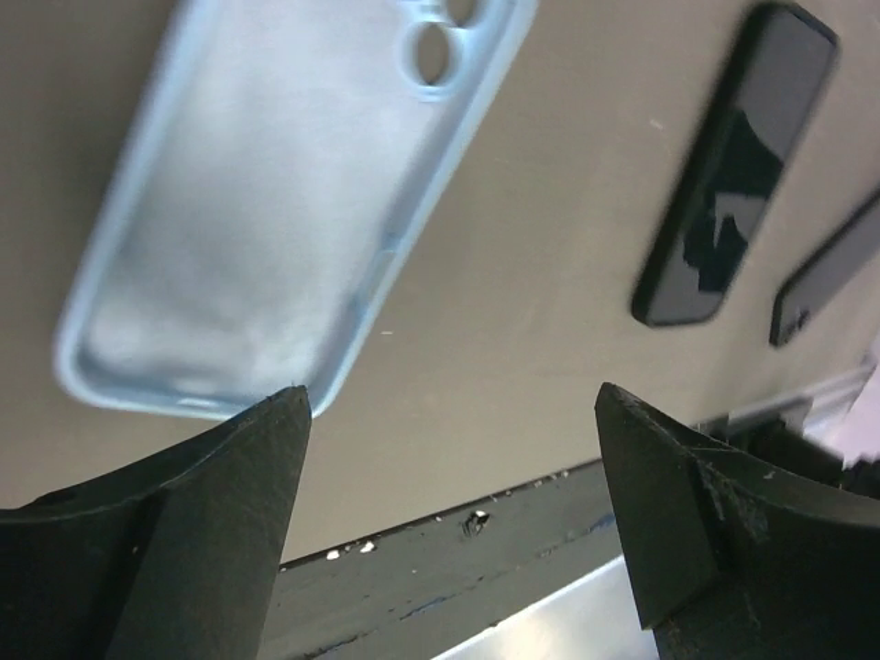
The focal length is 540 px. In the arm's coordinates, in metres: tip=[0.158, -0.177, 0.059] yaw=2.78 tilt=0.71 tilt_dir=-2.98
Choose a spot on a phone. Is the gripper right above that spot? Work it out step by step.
Phone: pixel (780, 62)
Where the gripper would land: (367, 329)
Offset right in the image: about 0.199 m
Offset up in the image: about 0.073 m
Image right, in the arm's axes = (cos(yaw), sin(yaw)) = (cos(2.78), sin(2.78)) = (-0.935, 0.354)
Image up, in the arm's axes = (-sin(yaw), cos(yaw)) = (-0.354, -0.935)
Move = offset right * image right + offset up * image up = 0.199 * (-0.935, 0.354) + 0.073 * (-0.354, -0.935) = (-0.212, 0.002) m
New position = tip + move = (0.158, -0.177) + (-0.212, 0.002) = (-0.054, -0.175) m
Length of the move = sqrt((-0.212)^2 + 0.002^2) = 0.212 m
Lined up (within 0.02 m)? 0.212 >= 0.02, so no
